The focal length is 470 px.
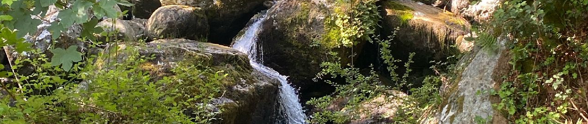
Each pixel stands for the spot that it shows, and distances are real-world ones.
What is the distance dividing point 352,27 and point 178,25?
4.06 meters

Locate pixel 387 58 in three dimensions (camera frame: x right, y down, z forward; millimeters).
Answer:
(1229, -51, 6358)

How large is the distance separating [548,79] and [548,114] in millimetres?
229

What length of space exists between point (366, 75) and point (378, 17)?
135 cm

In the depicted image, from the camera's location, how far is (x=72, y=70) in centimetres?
353

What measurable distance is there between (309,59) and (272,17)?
123 centimetres

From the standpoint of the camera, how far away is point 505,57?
11.9ft

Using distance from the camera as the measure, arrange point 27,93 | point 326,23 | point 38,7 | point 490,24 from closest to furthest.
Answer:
point 38,7, point 27,93, point 490,24, point 326,23

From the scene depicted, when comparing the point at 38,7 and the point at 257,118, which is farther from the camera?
the point at 257,118

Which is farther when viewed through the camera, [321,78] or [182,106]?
[321,78]

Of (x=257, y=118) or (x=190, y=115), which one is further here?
(x=257, y=118)

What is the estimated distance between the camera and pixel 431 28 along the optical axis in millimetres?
9360

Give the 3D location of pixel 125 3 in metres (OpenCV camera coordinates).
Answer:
(-0.61, -0.21, 1.65)

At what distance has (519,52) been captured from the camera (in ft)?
11.3

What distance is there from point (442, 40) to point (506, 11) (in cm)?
609

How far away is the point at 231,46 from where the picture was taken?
34.7 ft

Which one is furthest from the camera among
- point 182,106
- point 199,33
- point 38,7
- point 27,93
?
point 199,33

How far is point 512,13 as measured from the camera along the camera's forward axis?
125 inches

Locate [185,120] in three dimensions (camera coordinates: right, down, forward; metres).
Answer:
(-0.92, 0.49, 3.91)

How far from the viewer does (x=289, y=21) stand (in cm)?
978

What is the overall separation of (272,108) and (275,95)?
25 centimetres

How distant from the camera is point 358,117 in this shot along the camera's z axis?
644 centimetres

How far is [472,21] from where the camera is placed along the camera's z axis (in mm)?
9077
